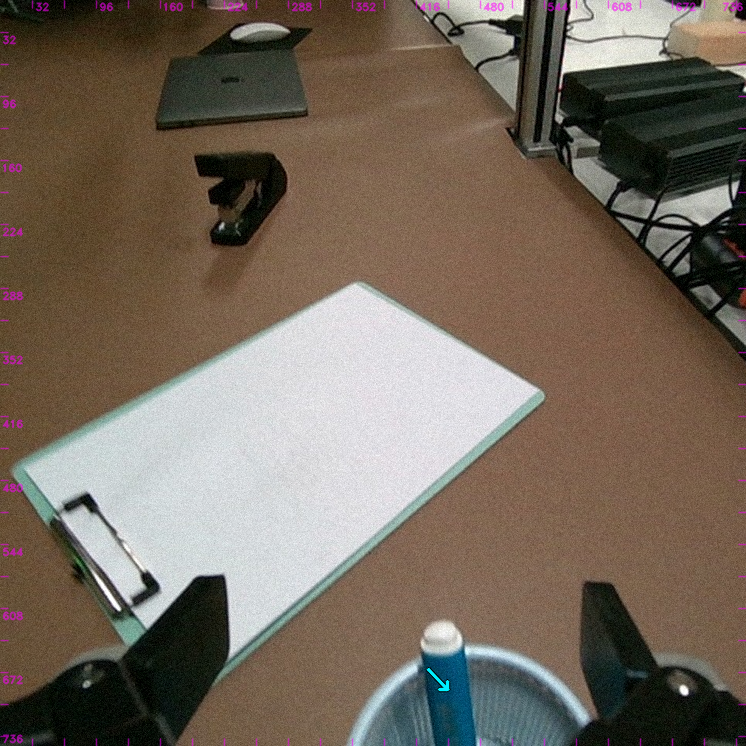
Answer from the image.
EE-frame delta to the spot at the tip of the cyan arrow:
1.0 cm right, then 5.3 cm down, then 3.6 cm forward
